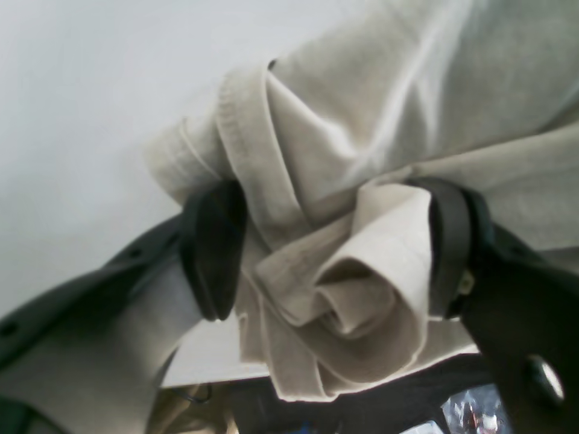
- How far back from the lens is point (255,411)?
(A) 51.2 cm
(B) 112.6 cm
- A
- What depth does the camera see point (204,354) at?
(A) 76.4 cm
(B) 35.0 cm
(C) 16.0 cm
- C
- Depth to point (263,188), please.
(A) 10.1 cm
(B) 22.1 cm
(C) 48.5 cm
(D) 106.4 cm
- A
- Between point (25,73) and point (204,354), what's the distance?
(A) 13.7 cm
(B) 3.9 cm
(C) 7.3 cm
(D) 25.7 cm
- A
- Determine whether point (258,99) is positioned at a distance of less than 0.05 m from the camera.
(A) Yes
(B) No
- B
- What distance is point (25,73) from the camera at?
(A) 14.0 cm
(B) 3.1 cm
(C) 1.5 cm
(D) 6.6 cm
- A
